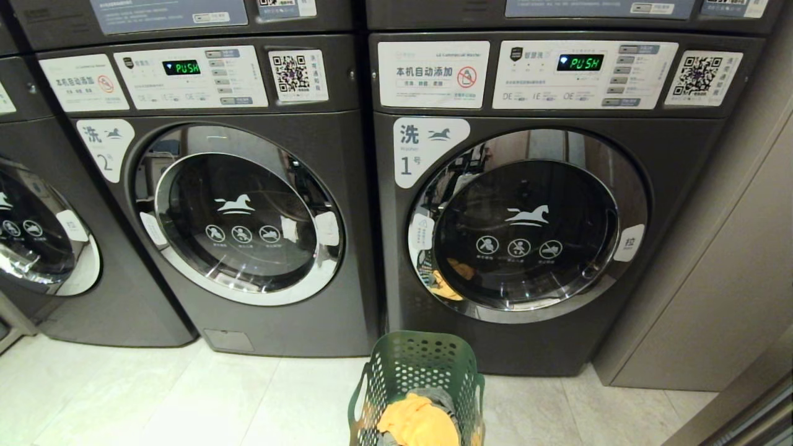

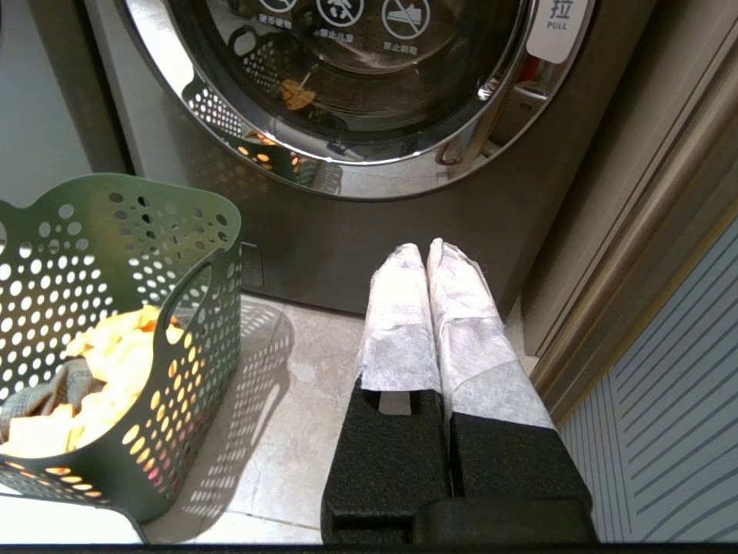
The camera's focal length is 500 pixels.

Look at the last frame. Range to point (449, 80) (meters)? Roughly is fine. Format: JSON {"result_m": 0.63}
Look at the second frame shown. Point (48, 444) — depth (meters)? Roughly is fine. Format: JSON {"result_m": 0.66}
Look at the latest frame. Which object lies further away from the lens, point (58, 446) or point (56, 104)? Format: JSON {"result": "point (56, 104)"}
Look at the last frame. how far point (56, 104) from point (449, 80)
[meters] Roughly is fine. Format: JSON {"result_m": 0.63}
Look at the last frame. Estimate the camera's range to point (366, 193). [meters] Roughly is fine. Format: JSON {"result_m": 0.75}
